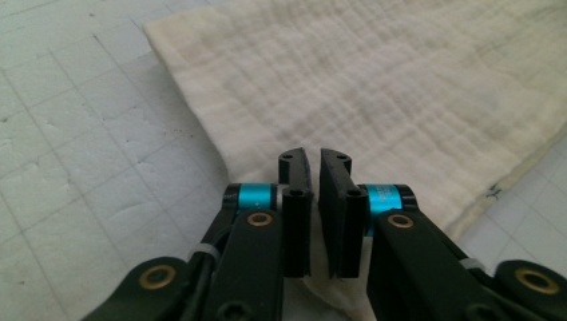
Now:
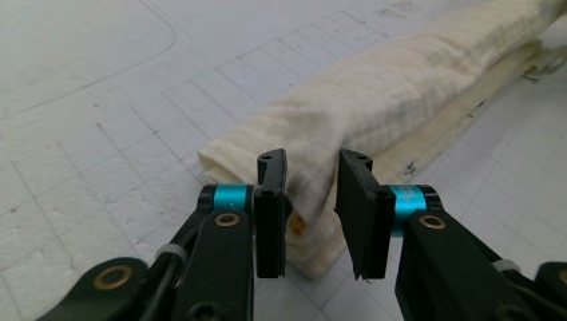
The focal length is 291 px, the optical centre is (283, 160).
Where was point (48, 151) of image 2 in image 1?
[40, 61]
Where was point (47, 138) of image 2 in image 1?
[38, 46]
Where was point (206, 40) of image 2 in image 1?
out of view
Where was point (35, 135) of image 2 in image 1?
[24, 42]
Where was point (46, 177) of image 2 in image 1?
[38, 88]
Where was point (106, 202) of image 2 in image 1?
[104, 118]
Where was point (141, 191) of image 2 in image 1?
[142, 110]
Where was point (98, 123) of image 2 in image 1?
[94, 34]
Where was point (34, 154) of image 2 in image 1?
[24, 63]
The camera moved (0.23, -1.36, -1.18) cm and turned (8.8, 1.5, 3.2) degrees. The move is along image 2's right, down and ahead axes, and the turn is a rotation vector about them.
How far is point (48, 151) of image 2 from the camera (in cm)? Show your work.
Same point in image 1: (40, 61)
Lens distortion: small
Corrected for the turn = (40, 61) rotated by (-8.8, -1.5, -3.2) degrees = (32, 121)
Shift in y = 121 - 151 = -30 px
Pixels from centre = 121 - 160 = -39 px
Depth = (focal length * move down - pixels from centre * move ahead) / shift = (291 * (-1.36) - (-39) * (-1.18)) / (-30) = (-395.76 - 46.02) / (-30) = -441.78 / (-30) = 14.7 cm
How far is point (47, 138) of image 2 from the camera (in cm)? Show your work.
Same point in image 1: (38, 46)
Lens distortion: small
Corrected for the turn = (38, 46) rotated by (-8.8, -1.5, -3.2) degrees = (31, 107)
Shift in y = 107 - 138 = -31 px
Pixels from centre = 107 - 160 = -53 px
Depth = (focal length * move down - pixels from centre * move ahead) / shift = (291 * (-1.36) - (-53) * (-1.18)) / (-31) = (-395.76 - 62.54) / (-31) = -458.3 / (-31) = 14.8 cm
